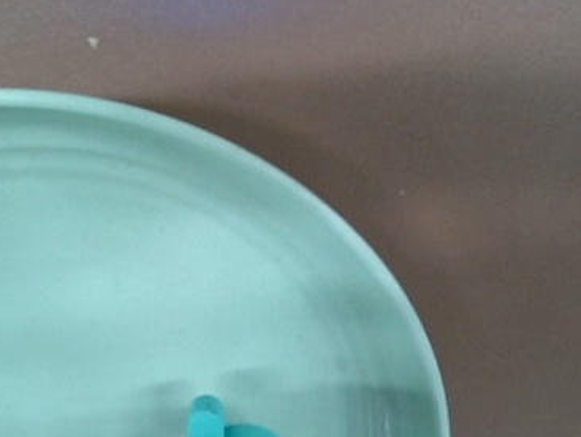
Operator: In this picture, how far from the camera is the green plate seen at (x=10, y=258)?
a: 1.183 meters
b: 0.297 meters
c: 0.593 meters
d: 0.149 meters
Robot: d
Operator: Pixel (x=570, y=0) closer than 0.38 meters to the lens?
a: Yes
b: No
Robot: a
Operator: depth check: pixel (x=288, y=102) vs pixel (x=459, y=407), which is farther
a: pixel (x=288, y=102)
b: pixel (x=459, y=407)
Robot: b
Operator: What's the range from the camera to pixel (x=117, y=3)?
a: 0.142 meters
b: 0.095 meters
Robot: a
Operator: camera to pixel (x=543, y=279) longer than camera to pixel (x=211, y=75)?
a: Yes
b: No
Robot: a
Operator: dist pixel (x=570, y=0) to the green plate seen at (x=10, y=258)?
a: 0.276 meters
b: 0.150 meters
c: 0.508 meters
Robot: b
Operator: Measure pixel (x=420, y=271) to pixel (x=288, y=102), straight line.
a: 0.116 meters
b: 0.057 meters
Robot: b
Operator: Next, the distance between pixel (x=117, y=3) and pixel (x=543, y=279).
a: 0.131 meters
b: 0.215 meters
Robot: a
